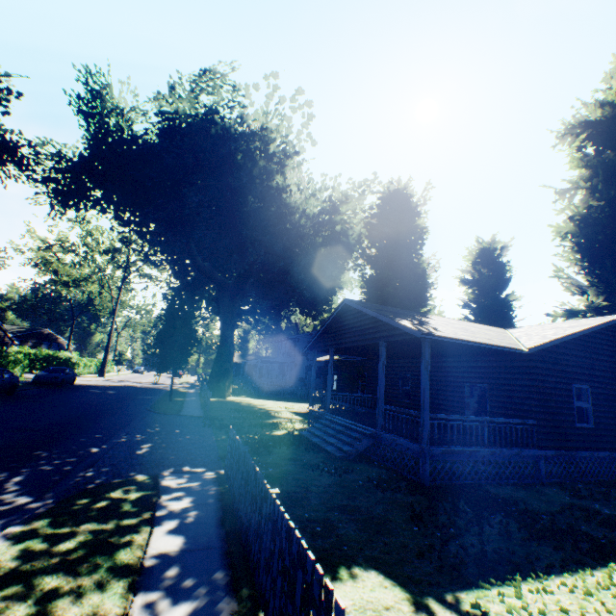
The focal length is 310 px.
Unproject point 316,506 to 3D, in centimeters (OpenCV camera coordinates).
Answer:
(18, 449, 696)

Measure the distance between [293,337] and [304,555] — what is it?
40.5m

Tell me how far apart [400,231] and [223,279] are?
18.5 meters

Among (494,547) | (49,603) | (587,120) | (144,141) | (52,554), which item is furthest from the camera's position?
(144,141)

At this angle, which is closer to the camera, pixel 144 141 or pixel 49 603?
pixel 49 603

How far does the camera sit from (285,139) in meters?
26.1

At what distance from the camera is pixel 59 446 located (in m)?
9.55

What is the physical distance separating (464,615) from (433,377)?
516 inches

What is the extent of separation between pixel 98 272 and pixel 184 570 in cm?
5383

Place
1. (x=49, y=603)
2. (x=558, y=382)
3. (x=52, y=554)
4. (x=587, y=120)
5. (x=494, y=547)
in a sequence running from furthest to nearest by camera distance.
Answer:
1. (x=587, y=120)
2. (x=558, y=382)
3. (x=494, y=547)
4. (x=52, y=554)
5. (x=49, y=603)

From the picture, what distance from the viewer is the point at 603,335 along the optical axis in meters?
13.4

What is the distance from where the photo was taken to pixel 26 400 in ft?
57.8

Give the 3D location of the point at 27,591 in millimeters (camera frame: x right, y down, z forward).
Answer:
(-3259, 3293, 3578)

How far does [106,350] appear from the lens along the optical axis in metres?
44.5

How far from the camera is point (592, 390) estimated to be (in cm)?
1248

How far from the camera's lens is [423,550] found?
5543 mm

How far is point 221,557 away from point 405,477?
700 centimetres

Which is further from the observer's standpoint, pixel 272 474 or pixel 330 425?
pixel 330 425

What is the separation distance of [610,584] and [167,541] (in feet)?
23.6

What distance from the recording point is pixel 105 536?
190 inches

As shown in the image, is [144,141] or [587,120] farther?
[144,141]

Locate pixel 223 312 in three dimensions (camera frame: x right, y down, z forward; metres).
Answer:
(-9.13, 0.47, 33.41)

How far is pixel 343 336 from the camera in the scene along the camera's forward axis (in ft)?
52.0
